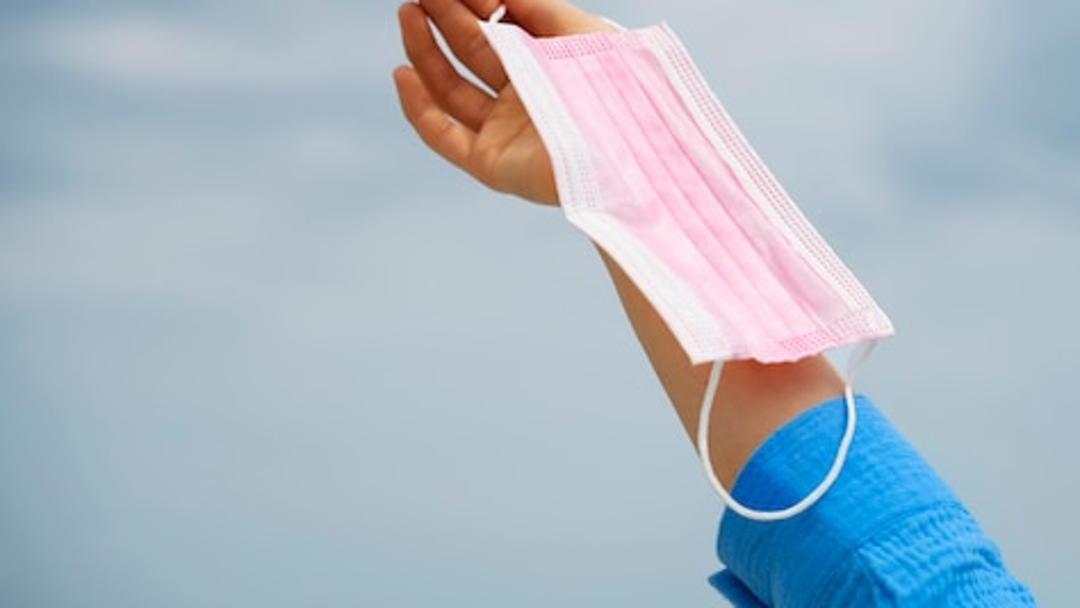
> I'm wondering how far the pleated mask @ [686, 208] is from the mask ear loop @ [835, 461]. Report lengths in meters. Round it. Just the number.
0.21
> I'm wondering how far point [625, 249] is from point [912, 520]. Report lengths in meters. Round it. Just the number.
0.18
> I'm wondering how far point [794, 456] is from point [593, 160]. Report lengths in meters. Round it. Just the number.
0.20
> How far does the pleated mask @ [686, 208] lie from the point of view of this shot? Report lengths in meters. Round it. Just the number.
1.09
